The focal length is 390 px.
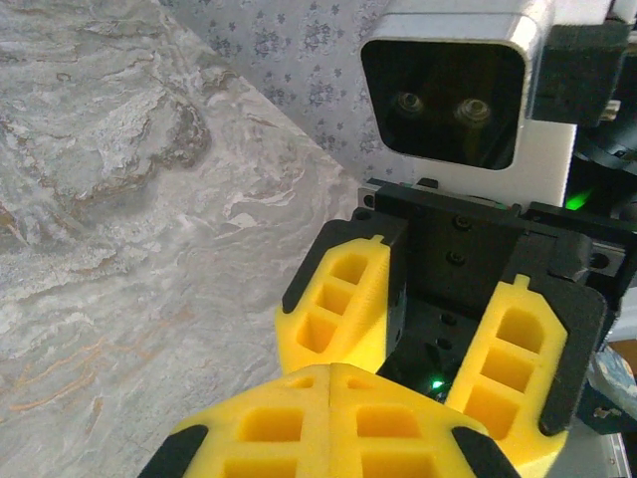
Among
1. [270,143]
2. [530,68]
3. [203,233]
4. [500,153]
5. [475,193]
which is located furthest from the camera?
[270,143]

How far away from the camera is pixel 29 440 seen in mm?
249

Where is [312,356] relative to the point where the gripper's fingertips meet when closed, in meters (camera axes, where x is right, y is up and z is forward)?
(-0.005, 0.002, 0.018)

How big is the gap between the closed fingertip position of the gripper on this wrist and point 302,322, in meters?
0.03

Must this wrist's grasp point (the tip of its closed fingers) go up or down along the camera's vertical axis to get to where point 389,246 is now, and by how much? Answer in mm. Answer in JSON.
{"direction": "up", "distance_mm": 33}

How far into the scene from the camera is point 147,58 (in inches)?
19.15

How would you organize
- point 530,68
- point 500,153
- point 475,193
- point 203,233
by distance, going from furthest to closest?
point 203,233, point 475,193, point 500,153, point 530,68

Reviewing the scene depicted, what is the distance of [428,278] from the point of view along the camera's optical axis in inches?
5.92

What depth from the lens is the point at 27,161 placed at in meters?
0.34

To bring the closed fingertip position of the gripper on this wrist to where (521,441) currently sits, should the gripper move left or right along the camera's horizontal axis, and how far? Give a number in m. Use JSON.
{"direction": "right", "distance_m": 0.043}

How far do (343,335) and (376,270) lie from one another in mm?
23

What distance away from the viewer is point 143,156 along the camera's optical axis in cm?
41.0

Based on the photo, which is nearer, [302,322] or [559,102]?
[559,102]

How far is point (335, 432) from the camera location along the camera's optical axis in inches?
2.40

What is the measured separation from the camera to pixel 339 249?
0.13m

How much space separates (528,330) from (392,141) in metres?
0.07

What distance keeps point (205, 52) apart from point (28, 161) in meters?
0.32

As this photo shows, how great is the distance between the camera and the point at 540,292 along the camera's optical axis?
10.5 centimetres

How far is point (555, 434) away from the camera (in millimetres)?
85

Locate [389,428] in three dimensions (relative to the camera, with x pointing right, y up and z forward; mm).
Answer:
(12, -35, 71)

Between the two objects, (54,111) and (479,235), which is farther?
(54,111)

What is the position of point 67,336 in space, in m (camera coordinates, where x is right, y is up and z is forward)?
(-0.192, -0.072, 0.290)

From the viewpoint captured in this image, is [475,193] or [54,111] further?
[54,111]

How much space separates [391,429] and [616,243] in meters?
0.10

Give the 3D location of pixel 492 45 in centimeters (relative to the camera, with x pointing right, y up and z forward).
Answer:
(3.7, 4.3, 8.5)

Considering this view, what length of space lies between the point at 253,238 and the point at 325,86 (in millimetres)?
317

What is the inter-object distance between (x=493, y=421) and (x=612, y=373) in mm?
513
